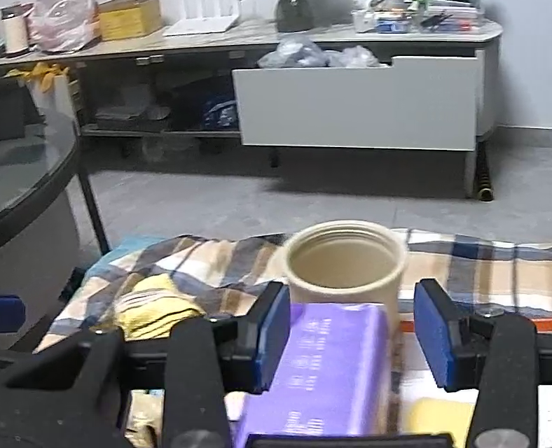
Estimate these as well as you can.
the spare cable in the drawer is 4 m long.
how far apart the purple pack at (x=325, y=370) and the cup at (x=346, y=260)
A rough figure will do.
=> 5 inches.
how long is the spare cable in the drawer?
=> the spare cable is 4 m long.
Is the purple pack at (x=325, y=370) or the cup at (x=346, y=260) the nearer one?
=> The purple pack.
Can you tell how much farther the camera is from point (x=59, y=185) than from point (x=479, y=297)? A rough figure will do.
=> 10 inches.
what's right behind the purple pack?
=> a beige, round, open-topped container is right behind it.
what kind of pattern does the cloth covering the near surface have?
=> it has a plaid pattern.
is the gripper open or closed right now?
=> it's open
